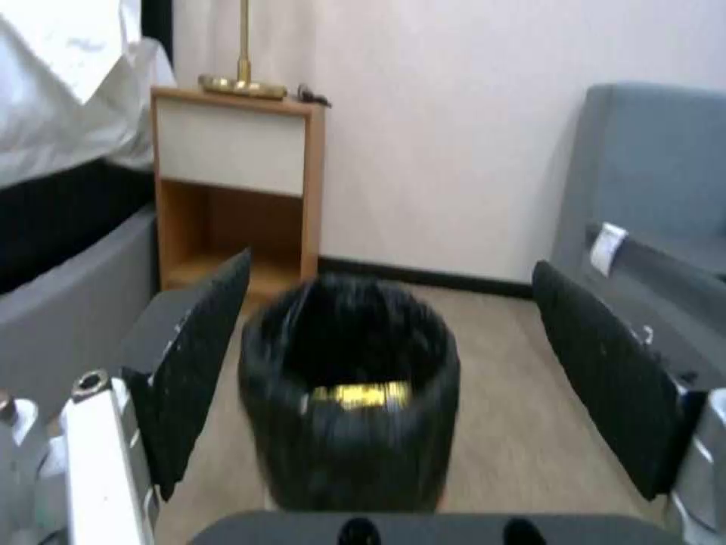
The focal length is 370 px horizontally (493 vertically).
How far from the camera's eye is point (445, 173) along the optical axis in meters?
1.25

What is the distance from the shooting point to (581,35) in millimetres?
1126

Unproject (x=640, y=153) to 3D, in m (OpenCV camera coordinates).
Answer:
(0.795, -0.259, 1.068)

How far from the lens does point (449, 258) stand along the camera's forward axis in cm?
131.9

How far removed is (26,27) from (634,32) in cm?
147.0

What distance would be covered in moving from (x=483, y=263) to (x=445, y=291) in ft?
0.51

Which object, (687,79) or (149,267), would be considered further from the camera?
(687,79)

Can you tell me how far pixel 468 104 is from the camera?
3.912 ft

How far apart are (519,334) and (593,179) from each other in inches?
16.04

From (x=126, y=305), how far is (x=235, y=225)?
1.510 ft

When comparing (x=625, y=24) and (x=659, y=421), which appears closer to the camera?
(x=659, y=421)

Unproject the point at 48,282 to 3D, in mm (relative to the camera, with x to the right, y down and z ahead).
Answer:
(-572, 14, 658)

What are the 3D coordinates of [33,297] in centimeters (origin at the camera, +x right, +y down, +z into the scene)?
(-56.5, 3.1, 62.2)

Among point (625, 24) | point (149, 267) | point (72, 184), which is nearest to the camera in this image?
point (72, 184)

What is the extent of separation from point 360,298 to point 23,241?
0.59 metres

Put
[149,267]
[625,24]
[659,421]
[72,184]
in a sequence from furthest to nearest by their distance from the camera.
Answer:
[625,24] > [149,267] > [72,184] > [659,421]

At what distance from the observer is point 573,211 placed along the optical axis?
1.20 meters

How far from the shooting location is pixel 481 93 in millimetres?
1183

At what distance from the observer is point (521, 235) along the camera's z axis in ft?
4.24

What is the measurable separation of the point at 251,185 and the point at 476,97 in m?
0.73

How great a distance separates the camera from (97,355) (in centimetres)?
76.6

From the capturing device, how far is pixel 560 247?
1.26 meters

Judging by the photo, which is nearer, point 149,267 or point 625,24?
point 149,267
